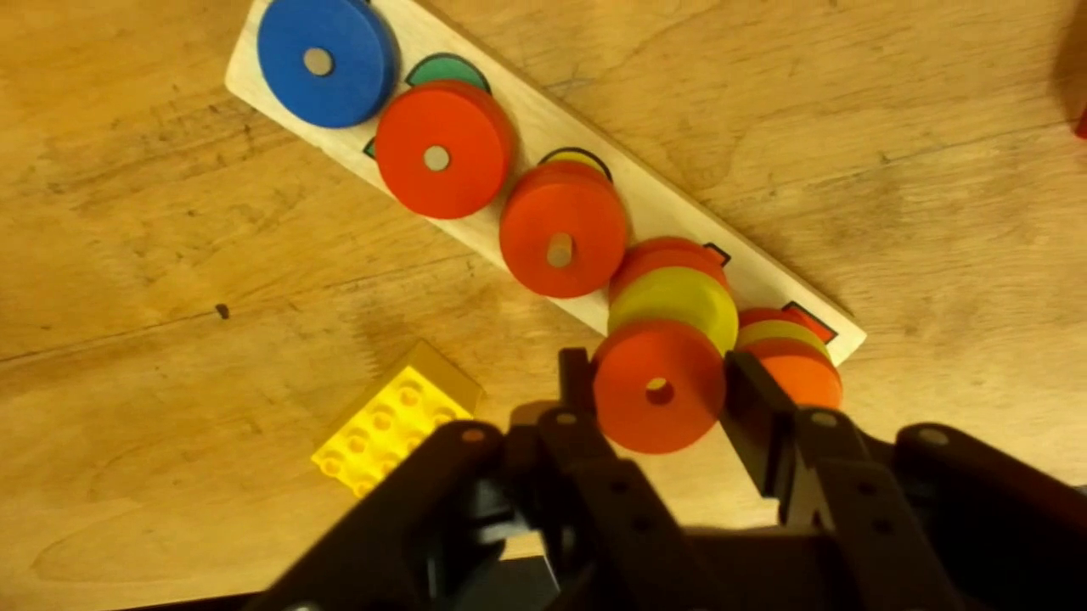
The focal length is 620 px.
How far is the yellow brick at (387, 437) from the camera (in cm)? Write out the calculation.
True size ≈ 6.5 cm
Endpoints: (341, 483), (457, 369)
Apparent size = √((457 - 341)² + (483 - 369)²) = 163 px
Distance from the camera = focal length · true size / apparent size = 620 · 6.5 / 163 = 24.7 cm
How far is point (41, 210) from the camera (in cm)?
22.2
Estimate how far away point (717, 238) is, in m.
0.198
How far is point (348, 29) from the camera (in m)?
0.167
